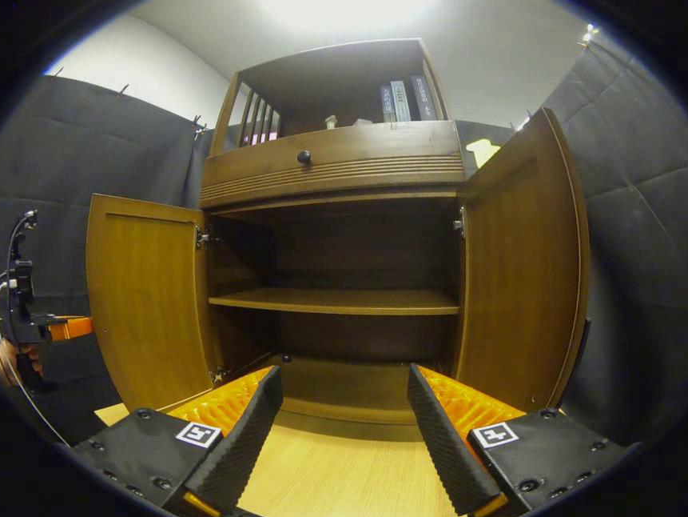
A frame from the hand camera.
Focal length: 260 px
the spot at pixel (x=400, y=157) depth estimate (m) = 0.41
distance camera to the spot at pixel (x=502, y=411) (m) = 0.07
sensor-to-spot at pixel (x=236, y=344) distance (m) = 0.61
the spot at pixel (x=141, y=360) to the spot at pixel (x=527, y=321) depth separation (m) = 0.18
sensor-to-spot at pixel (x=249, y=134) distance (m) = 0.68
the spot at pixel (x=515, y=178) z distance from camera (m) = 0.19
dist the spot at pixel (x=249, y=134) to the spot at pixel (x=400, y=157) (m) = 0.54
